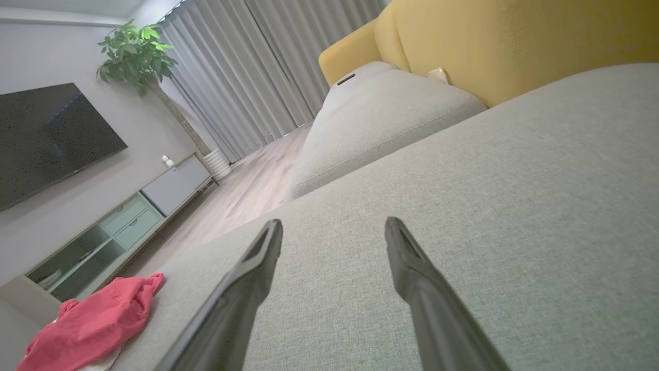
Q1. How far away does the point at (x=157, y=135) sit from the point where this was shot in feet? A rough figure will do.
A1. 10

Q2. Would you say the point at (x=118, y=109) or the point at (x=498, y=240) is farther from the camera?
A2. point at (x=118, y=109)

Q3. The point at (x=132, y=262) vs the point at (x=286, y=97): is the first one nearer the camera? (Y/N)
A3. Y

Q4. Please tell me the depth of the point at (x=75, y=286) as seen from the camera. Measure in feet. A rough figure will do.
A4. 6

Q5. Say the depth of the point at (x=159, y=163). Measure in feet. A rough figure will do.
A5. 10

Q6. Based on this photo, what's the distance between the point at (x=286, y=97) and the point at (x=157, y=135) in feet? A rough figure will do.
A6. 6

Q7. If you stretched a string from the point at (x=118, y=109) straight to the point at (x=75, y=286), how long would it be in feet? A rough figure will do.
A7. 7

